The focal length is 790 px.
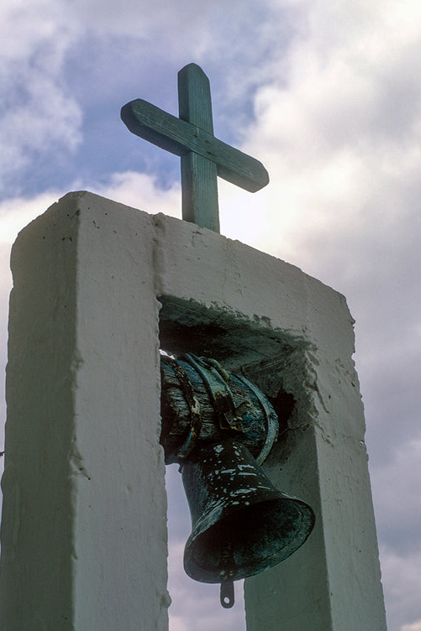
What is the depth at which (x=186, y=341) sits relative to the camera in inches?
108

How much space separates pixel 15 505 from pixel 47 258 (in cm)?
72

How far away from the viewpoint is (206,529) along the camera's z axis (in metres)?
2.15

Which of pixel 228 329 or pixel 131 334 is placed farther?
pixel 228 329

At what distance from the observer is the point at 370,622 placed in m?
2.58

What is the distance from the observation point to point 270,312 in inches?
107

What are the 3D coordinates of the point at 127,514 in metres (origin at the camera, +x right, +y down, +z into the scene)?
(-0.22, 0.52, 2.04)

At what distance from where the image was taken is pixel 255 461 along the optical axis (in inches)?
94.9

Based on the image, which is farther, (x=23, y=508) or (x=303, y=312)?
(x=303, y=312)

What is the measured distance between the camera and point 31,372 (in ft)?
7.37

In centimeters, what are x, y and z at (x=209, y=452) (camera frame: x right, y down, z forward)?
(0, 42, 239)

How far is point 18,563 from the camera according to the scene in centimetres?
205

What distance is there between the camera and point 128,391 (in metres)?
2.18

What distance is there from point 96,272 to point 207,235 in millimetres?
534

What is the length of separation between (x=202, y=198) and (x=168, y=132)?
27 centimetres

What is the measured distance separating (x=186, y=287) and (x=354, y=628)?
3.98ft

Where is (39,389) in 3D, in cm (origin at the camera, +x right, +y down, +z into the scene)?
(-48, 21, 219)

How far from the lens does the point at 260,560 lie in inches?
94.4

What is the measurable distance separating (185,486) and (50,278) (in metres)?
0.76

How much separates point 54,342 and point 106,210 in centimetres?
45
